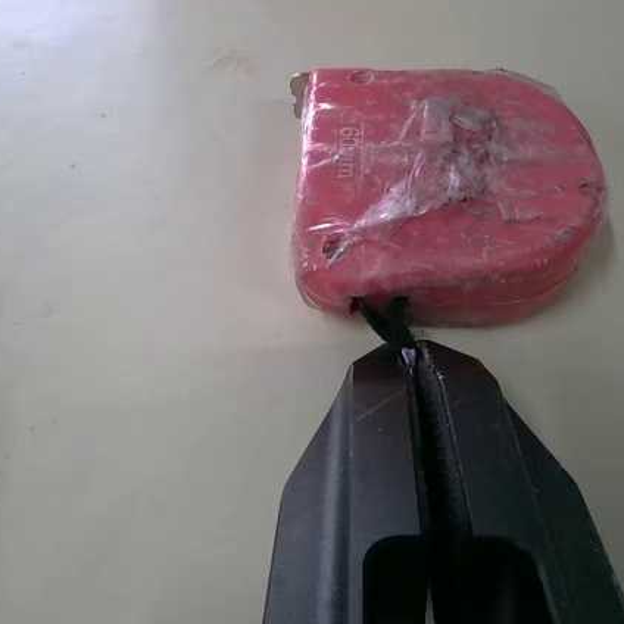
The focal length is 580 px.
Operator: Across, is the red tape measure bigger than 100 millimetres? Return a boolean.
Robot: False
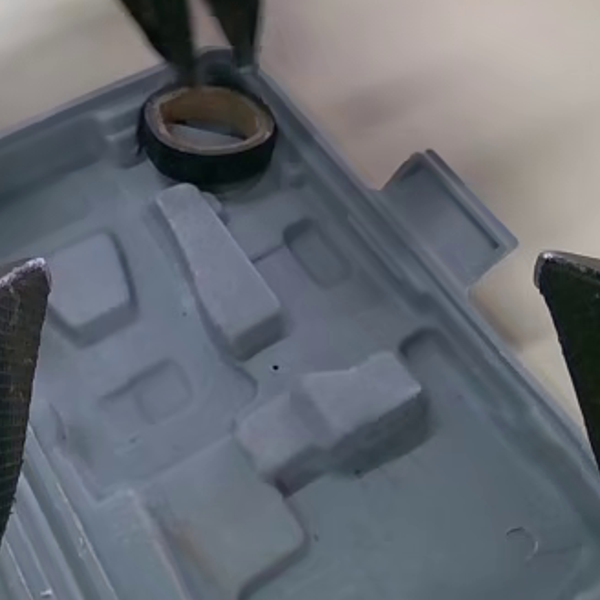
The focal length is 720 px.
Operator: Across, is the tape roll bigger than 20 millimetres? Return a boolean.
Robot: True
